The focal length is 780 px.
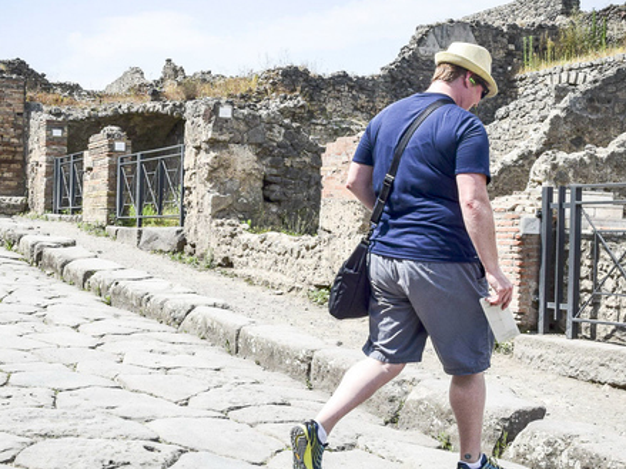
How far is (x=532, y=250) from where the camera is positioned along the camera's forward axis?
6404 mm

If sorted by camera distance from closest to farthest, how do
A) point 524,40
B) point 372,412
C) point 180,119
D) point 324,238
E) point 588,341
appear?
point 372,412, point 588,341, point 324,238, point 180,119, point 524,40

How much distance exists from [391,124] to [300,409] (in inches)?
77.9

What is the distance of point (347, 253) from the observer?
313 inches

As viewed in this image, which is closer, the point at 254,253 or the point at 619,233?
the point at 619,233

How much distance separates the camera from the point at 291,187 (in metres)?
11.6

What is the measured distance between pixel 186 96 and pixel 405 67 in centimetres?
541

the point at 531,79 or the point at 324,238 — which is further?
the point at 531,79

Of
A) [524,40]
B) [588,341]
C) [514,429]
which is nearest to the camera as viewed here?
[514,429]

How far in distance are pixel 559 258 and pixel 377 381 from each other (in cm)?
391

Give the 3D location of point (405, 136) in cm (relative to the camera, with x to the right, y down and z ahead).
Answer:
(33, -35, 278)

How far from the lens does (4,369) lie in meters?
4.58

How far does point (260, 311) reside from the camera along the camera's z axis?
7.61 m

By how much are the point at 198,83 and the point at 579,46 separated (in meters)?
8.99

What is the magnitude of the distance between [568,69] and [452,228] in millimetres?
15970

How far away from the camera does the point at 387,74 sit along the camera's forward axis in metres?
18.5

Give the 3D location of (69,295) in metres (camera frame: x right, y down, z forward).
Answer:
(-2.42, 0.61, 7.64)

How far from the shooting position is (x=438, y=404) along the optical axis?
3942 mm

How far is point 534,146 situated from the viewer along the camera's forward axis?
10343 millimetres

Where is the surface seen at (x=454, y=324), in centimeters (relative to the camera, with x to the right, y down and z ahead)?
(47, 30, 259)

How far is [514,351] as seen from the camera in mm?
6113

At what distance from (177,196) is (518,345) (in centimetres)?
708

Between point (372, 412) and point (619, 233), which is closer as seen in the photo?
point (372, 412)
